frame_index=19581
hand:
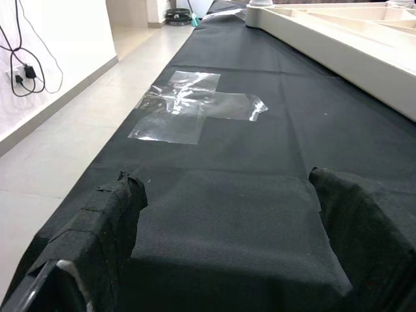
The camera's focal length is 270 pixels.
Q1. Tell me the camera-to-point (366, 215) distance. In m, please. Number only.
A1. 0.073

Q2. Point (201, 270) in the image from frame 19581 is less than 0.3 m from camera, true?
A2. Yes

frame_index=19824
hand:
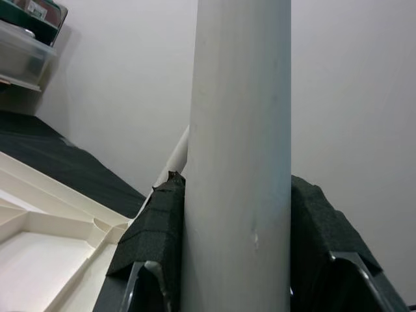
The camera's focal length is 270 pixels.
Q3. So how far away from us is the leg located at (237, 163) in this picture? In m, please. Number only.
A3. 0.068

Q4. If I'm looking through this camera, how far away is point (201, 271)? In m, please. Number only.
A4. 0.069

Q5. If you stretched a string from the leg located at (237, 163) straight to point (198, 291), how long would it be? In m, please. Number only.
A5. 0.034

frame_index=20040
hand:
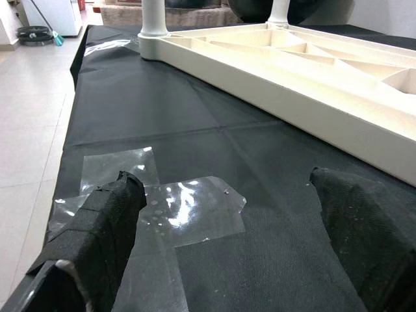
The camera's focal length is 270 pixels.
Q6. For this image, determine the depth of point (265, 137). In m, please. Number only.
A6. 0.260

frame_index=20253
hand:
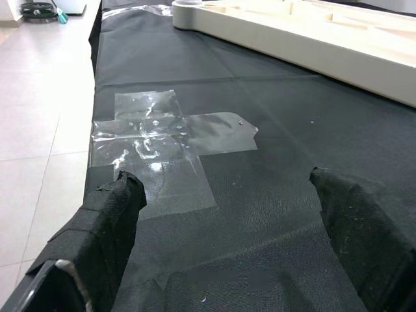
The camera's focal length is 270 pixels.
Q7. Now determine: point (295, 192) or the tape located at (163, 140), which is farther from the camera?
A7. tape located at (163, 140)

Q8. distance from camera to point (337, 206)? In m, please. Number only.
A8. 0.086

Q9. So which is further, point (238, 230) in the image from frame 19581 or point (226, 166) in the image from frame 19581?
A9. point (226, 166) in the image from frame 19581

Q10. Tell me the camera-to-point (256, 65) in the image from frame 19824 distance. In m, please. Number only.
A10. 0.071

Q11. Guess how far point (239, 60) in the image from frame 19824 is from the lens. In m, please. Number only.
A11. 0.071

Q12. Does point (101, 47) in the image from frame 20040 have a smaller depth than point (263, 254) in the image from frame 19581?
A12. No

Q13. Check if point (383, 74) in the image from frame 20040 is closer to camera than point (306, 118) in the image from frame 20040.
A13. No

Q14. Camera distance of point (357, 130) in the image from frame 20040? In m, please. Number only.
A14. 0.237

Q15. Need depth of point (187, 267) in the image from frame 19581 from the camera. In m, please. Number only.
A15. 0.132

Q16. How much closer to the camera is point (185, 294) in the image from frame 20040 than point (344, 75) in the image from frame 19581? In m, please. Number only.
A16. 0.199

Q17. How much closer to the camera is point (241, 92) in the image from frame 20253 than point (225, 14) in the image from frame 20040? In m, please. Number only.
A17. 0.806

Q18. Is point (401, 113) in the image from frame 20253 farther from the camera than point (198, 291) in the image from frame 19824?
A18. Yes

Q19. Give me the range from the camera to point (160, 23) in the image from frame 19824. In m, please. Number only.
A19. 0.818

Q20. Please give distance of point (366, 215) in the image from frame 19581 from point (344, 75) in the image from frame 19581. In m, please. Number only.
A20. 0.307

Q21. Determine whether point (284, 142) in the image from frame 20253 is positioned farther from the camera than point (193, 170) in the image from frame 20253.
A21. Yes

